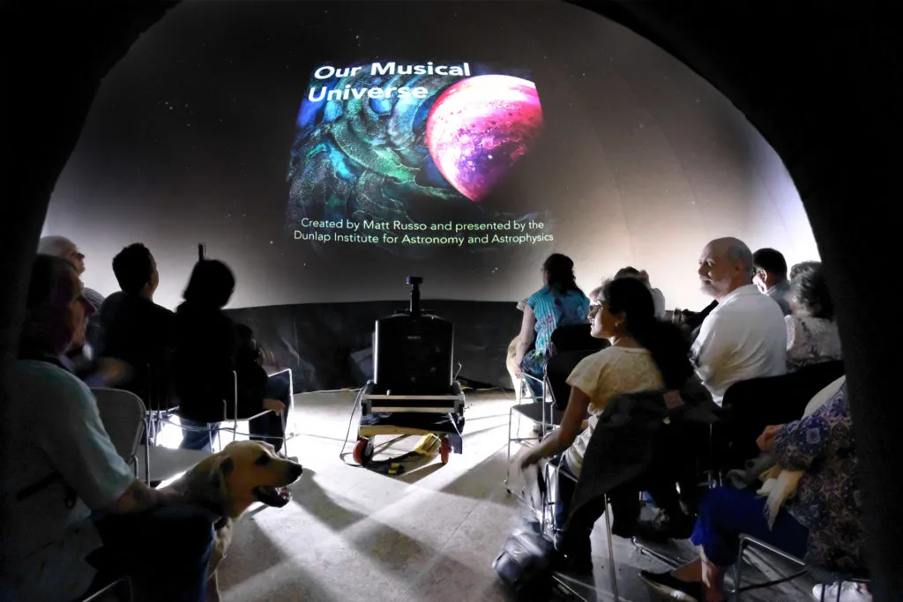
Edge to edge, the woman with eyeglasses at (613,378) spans 0.43 metres.
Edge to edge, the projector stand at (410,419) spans 0.64 metres.
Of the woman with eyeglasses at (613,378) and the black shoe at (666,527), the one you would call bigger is the woman with eyeglasses.
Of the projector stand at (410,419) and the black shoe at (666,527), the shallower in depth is the black shoe.
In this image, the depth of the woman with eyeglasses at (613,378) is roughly 2.29 metres.
